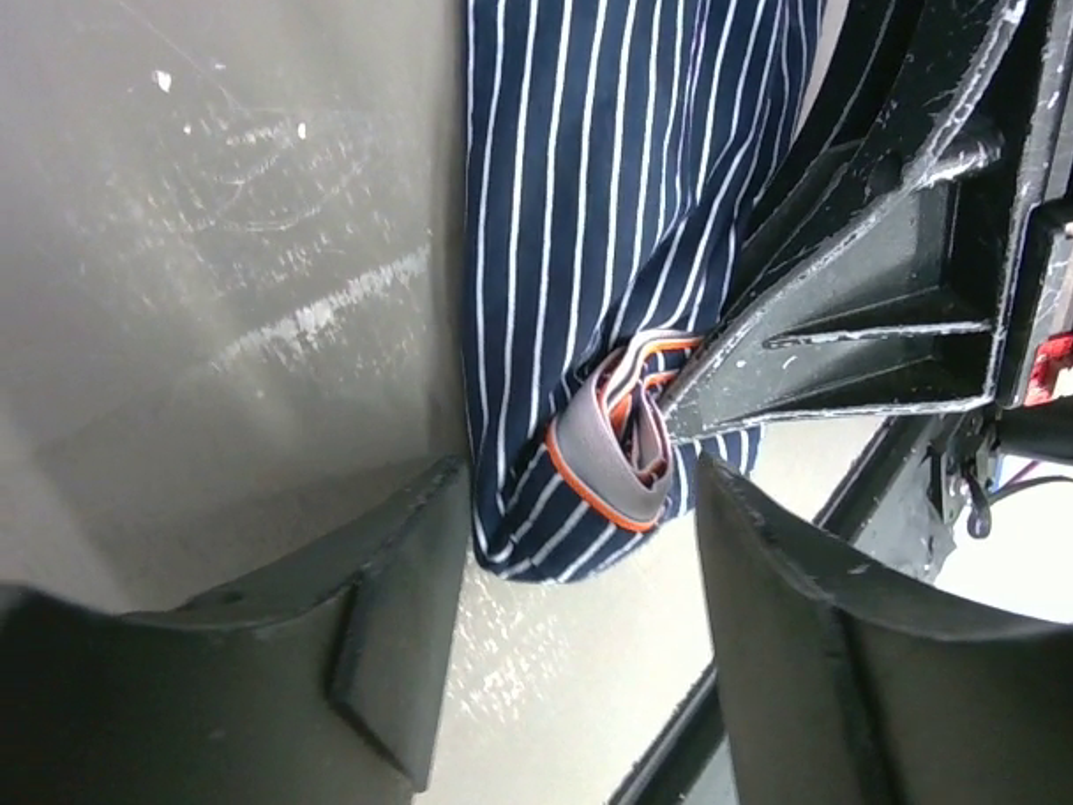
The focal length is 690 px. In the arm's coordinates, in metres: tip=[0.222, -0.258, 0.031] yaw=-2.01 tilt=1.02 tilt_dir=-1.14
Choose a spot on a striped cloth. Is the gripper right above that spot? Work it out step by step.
Striped cloth: pixel (637, 85)
Spot straight below the gripper: (578, 471)
Gap right in the picture: about 0.013 m
Gap up in the picture: about 0.080 m
Picture right, in the arm's axes = (cos(yaw), sin(yaw)) = (cos(-2.01), sin(-2.01)) = (-0.425, -0.905)
Picture up, in the arm's axes = (-sin(yaw), cos(yaw)) = (0.905, -0.425)
Move = gap right * picture right + gap up * picture up = 0.013 * (-0.425, -0.905) + 0.080 * (0.905, -0.425) = (0.067, -0.046) m
Goal = tip + move = (0.222, -0.258) + (0.067, -0.046) = (0.289, -0.304) m
Distance to move = sqrt(0.067^2 + (-0.046)^2) = 0.081 m
Lined up (within 0.02 m)? 0.081 >= 0.02, so no
